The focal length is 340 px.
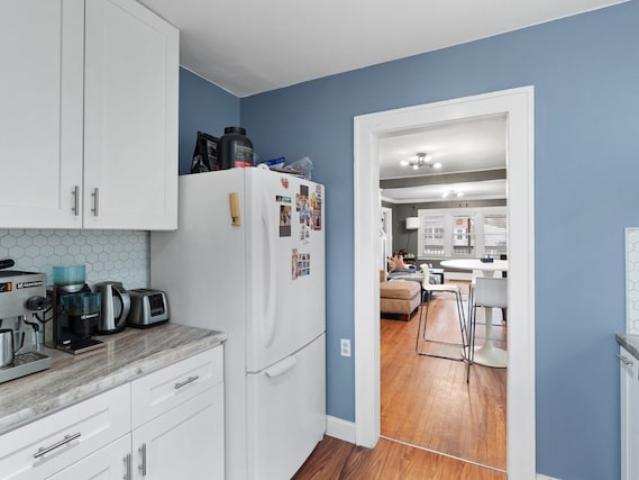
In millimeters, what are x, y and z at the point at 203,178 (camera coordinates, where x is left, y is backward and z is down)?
(574, -1705, -307)

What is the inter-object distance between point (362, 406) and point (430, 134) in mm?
3079

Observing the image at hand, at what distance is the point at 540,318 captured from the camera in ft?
5.62

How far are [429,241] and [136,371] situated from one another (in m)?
9.79

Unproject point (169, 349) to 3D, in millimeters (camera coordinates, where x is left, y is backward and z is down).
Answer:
(606, -1385, 439)

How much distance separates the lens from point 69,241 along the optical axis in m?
1.61

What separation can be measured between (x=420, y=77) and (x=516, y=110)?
1.87 feet

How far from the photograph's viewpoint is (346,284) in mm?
2226

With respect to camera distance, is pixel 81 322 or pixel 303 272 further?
pixel 303 272

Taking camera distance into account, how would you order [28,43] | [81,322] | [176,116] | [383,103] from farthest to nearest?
[383,103]
[176,116]
[81,322]
[28,43]

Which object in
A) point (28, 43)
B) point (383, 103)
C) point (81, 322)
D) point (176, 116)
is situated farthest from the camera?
point (383, 103)

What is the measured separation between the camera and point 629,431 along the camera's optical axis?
4.80ft

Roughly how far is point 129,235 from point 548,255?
2185 millimetres

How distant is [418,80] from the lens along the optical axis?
2001mm

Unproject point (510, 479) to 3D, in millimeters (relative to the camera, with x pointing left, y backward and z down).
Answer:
(-996, -1763, 1247)

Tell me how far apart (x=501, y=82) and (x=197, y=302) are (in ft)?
6.42

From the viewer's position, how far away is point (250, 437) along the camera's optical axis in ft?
5.21

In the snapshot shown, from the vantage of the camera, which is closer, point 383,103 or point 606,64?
point 606,64

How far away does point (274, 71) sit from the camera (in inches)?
86.7

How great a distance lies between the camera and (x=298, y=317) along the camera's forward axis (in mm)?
1902

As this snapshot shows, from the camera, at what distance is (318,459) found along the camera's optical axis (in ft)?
6.74

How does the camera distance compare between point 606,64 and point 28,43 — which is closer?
point 28,43

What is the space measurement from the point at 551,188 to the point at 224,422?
6.47ft
